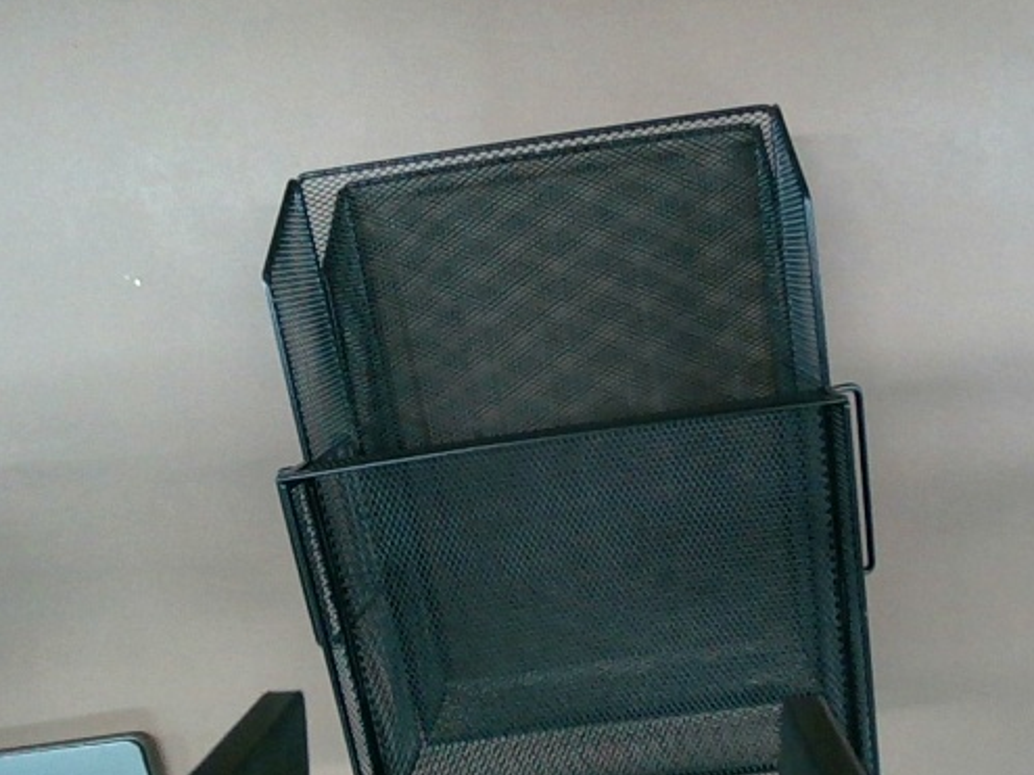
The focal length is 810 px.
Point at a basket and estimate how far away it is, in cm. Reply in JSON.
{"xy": [573, 512], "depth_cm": 50.3}
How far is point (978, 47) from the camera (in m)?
0.45
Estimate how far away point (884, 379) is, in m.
0.49
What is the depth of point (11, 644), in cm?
53.2
